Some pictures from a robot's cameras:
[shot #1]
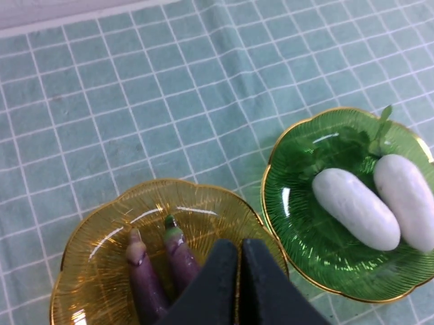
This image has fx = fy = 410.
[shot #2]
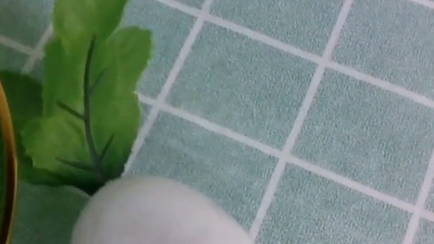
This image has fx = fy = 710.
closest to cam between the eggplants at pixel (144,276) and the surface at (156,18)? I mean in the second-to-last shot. The eggplants at pixel (144,276).
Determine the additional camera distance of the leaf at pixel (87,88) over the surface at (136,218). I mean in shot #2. 2.7 cm.
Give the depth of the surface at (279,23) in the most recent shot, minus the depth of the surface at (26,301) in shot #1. -19.0 cm.
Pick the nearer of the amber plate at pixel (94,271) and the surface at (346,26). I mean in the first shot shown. The amber plate at pixel (94,271).
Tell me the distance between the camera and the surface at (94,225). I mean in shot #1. 44.8 cm.
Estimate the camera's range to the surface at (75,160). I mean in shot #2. 19.8 cm.
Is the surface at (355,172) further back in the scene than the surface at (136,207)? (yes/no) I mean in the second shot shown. Yes.
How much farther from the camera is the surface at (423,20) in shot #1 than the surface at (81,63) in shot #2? 46.9 cm.
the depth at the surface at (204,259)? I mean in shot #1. 47.2 cm.
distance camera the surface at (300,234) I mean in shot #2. 22.7 cm.
